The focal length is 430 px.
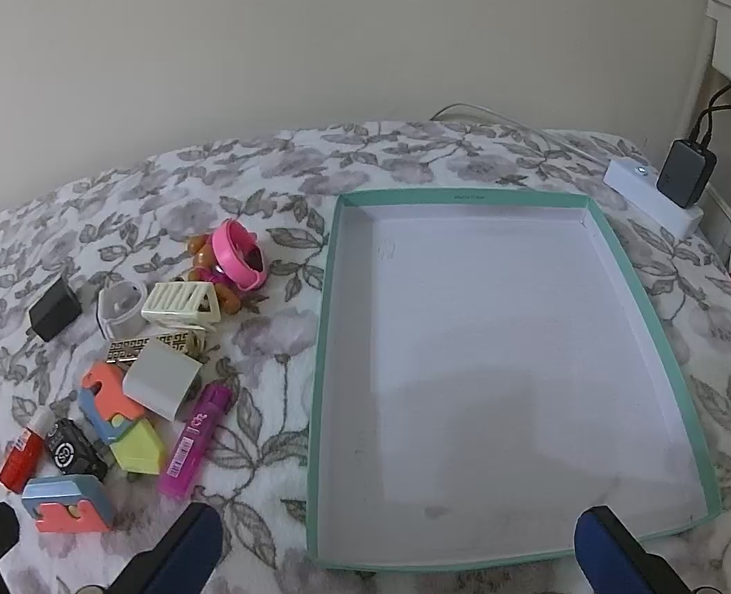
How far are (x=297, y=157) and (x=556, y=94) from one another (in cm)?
36.2

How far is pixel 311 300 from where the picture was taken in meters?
0.32

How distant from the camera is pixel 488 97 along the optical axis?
528 millimetres

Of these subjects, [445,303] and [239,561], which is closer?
[239,561]

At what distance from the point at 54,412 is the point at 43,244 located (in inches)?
12.47

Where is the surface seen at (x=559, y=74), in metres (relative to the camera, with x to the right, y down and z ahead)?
(0.253, -0.322, 0.489)

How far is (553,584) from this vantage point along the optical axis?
16.6 cm

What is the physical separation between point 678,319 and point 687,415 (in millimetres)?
113

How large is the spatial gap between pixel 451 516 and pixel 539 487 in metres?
0.05

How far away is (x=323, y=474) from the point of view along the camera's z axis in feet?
0.73

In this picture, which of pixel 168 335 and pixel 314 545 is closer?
pixel 314 545

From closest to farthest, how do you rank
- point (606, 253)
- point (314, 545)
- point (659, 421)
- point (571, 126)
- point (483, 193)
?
point (314, 545) < point (659, 421) < point (606, 253) < point (483, 193) < point (571, 126)

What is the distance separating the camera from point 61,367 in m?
0.30

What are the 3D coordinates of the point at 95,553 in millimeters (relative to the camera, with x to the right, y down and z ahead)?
(-179, 151, 195)

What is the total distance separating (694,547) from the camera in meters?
0.16

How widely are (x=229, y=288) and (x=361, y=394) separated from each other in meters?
0.14

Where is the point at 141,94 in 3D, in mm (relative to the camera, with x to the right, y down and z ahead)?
(-332, -318, 523)

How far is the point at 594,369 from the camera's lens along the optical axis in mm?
254

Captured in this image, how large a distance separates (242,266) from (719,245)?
0.56 m

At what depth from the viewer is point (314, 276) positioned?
0.34 metres

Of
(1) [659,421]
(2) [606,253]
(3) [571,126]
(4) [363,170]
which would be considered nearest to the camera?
(1) [659,421]

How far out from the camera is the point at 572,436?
222mm
